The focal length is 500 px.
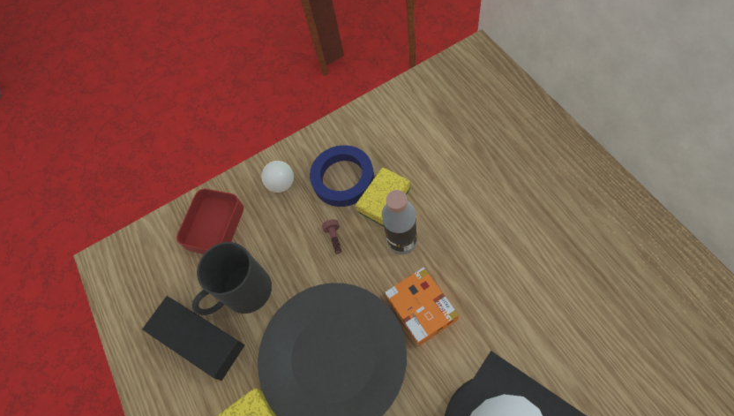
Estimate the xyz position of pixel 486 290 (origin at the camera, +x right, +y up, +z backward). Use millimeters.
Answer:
(189, -130, -790)

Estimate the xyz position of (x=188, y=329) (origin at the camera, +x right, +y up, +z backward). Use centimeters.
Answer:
(-28.1, -19.1, -78.1)

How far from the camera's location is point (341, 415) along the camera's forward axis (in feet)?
2.37

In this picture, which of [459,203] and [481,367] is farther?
[459,203]

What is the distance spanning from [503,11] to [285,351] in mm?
718

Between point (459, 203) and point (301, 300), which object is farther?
point (459, 203)

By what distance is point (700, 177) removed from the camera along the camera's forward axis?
71.7cm

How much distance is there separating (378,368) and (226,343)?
0.24 m

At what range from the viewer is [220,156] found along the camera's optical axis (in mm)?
2032

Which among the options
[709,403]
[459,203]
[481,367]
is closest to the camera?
[481,367]

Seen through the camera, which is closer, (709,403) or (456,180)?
(709,403)

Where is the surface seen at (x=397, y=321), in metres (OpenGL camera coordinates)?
(0.046, -0.175, -0.765)

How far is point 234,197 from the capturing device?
895 millimetres

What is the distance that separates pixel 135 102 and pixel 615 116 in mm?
2036

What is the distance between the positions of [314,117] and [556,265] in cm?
145.1

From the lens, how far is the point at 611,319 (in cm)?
75.0

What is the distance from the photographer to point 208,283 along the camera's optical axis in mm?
771

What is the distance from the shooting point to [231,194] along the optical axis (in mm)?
887

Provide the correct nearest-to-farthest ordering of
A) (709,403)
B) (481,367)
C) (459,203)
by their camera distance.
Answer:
(481,367)
(709,403)
(459,203)

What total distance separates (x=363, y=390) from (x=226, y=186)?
447 millimetres

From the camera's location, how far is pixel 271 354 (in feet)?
2.53

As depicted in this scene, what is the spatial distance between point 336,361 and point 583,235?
44.4 centimetres

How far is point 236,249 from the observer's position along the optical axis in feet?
2.55
